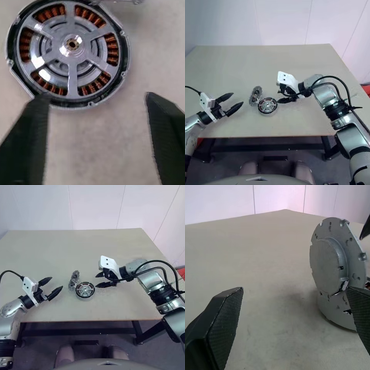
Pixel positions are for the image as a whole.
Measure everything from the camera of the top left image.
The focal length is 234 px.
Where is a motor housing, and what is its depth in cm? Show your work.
Position in the image: (112, 49)
Edges: (13, 23), (123, 80)
Span in pixels = sqrt((123 - 13)**2 + (80 - 23)**2) = 124 px
True span ~ 9.2 cm
Distance from the camera = focal length * true span / span in pixels = 234 * 9.2 / 124 = 17.4 cm
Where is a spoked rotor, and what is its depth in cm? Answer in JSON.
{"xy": [72, 46], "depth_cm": 17.4}
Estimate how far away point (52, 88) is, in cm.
16.6
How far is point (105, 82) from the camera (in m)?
0.171
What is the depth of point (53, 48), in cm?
17.0
